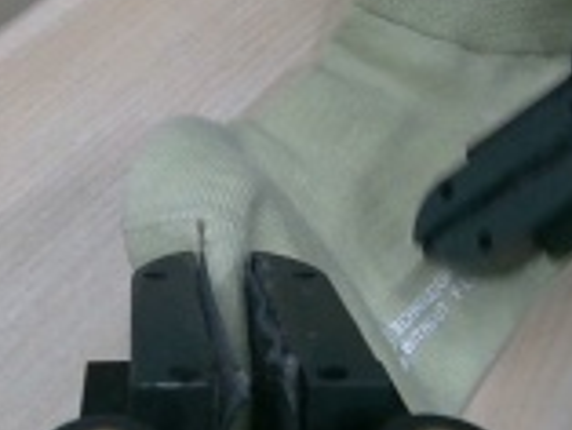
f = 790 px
1. I need the actual distance from the spot at (555,100) to the spot at (439,300), not the on-screen one. Answer in a sentence.
I get 5.1 cm.
2. Depth of the spot at (435,114) from the viewer? Tell me briefly.
About 21.5 cm.
3. Using depth, how far is the spot at (435,114) from the spot at (52,373)? Tell me briefly.
11.8 cm or so.
